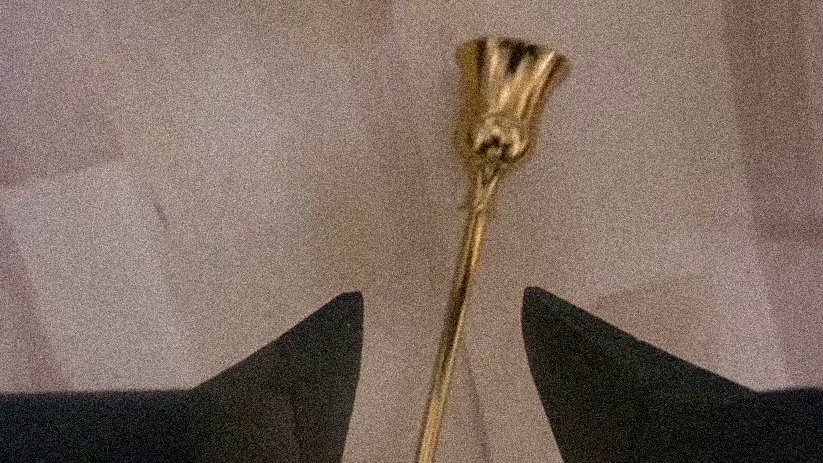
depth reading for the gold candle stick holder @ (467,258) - 5.4 inches
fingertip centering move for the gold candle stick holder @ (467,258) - right by 0.3 inches and up by 0.0 inches
